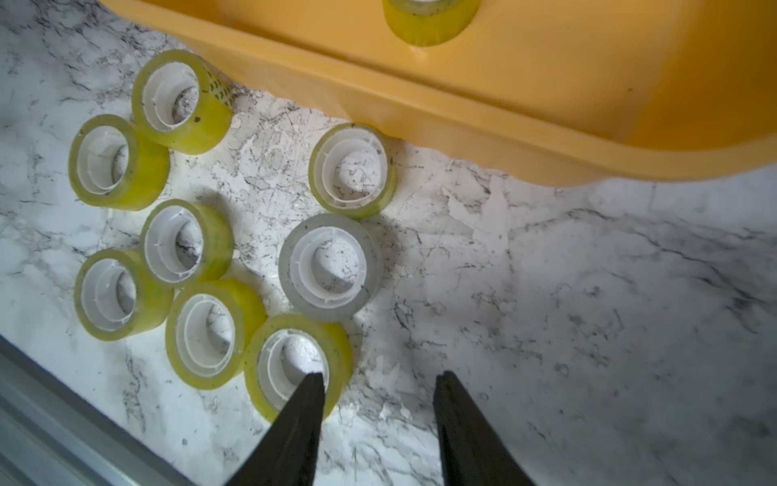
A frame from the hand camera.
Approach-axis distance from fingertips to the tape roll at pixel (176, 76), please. ~11.0 centimeters
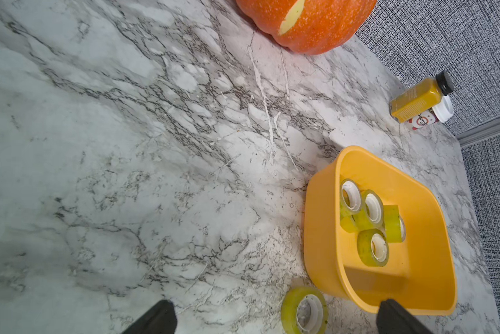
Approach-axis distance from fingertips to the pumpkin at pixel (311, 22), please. ~23.6 centimeters
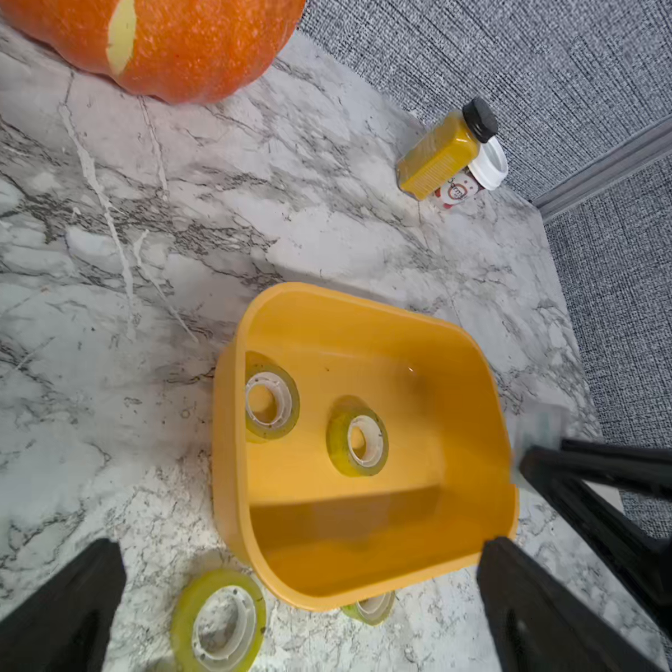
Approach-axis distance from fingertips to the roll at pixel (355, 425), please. ~16.2 centimeters
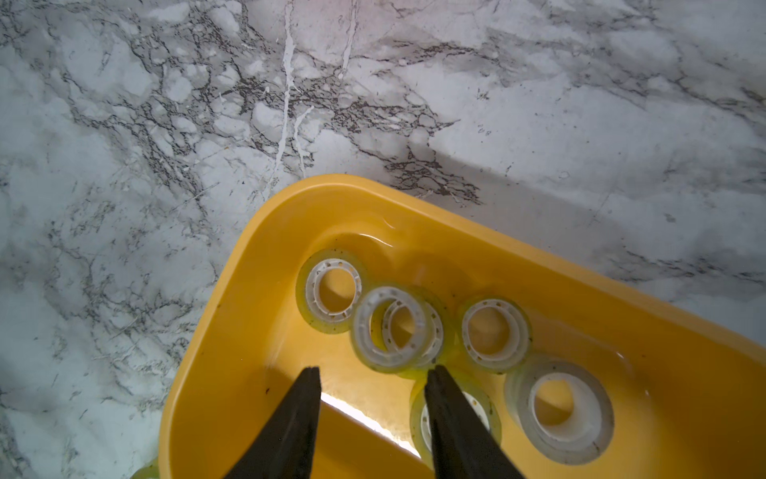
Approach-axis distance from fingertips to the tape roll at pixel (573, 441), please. ~1.8 centimeters
